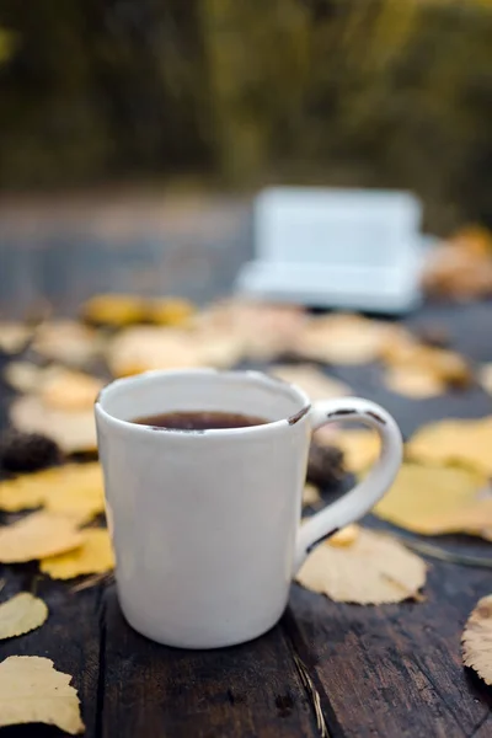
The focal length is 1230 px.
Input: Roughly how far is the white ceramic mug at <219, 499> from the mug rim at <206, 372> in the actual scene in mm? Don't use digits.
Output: eighty-two millimetres
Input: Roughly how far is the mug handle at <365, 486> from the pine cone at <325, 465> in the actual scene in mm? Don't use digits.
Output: ninety-nine millimetres
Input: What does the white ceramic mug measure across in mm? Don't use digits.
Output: ninety-four millimetres
